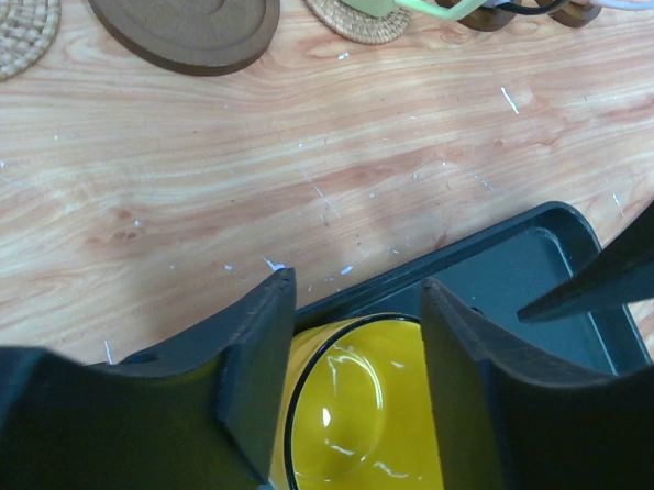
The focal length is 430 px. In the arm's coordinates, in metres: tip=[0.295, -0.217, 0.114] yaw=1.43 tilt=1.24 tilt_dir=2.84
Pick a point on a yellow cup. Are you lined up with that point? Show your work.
Yellow cup: pixel (352, 403)
Spot straight below the gripper: (279, 316)
Error right in the image ≈ 0.044 m
Error up in the image ≈ -0.045 m
Image right, in the arm's axes = (cos(yaw), sin(yaw)) = (cos(1.43), sin(1.43)) = (0.140, 0.990)
Image up, in the arm's axes = (-sin(yaw), cos(yaw)) = (-0.990, 0.140)
Move = error right · image right + error up · image up = 0.044 · (0.140, 0.990) + (-0.045) · (-0.990, 0.140) = (0.051, 0.037) m
Target = tip + move = (0.295, -0.217) + (0.051, 0.037) = (0.346, -0.180) m
Length of the move = √(0.051² + 0.037²) = 0.063 m
Lined up (within 0.02 m)? 0.063 ≥ 0.02, so no
